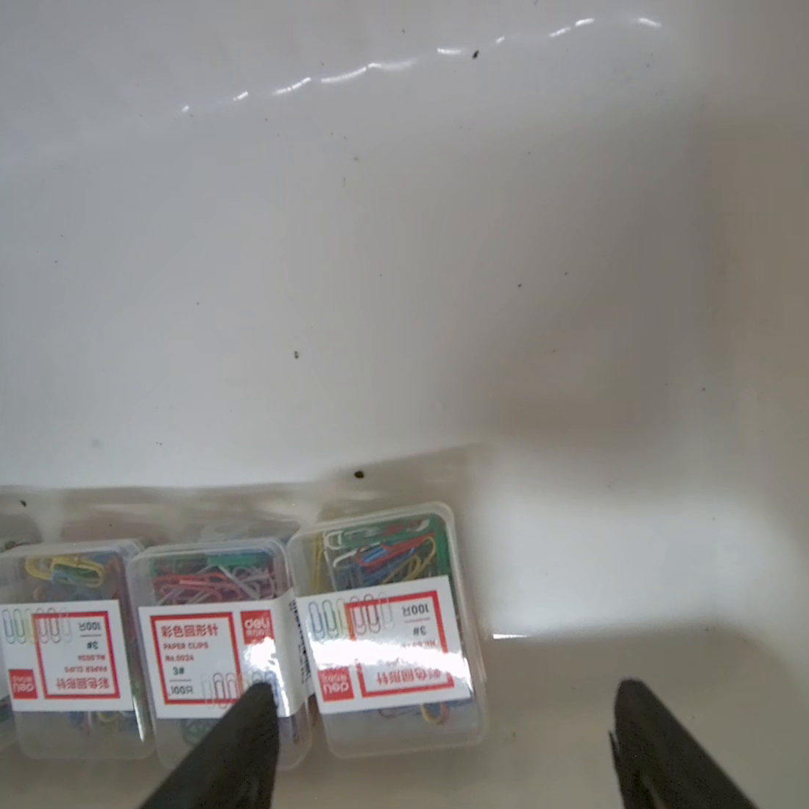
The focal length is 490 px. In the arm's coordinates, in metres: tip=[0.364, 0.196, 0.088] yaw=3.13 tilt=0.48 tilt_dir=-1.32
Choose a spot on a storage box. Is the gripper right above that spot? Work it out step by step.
Storage box: pixel (410, 267)
Where the gripper would land: (472, 596)
Error right in the picture: about -0.020 m
Error up in the picture: about 0.102 m
Picture right, in the arm's axes = (cos(yaw), sin(yaw)) = (cos(3.13), sin(3.13)) = (-1.000, 0.012)
Picture up, in the arm's axes = (-sin(yaw), cos(yaw)) = (-0.012, -1.000)
Move = error right * picture right + error up * picture up = -0.020 * (-1.000, 0.012) + 0.102 * (-0.012, -1.000) = (0.019, -0.102) m
Target = tip + move = (0.364, 0.196) + (0.019, -0.102) = (0.383, 0.094) m
Distance to move = sqrt(0.019^2 + (-0.102)^2) = 0.104 m
Lined up (within 0.02 m)? 0.104 >= 0.02, so no
